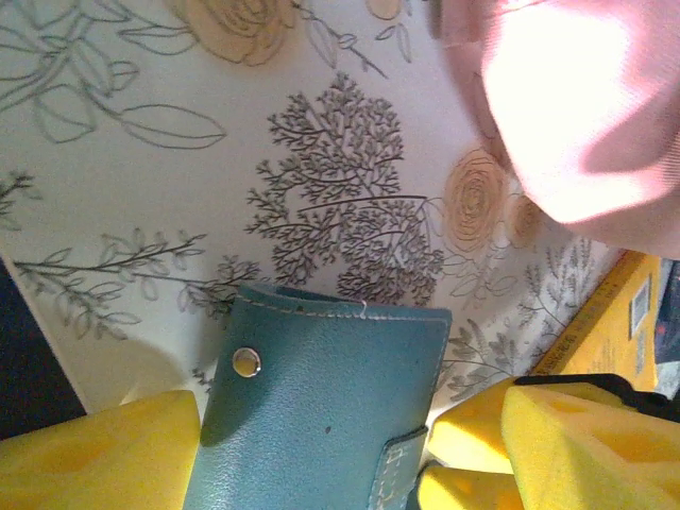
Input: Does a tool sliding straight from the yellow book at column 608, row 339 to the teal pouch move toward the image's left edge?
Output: yes
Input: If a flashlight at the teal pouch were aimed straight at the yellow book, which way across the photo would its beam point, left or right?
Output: right
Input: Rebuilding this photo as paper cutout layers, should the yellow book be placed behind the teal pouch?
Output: yes
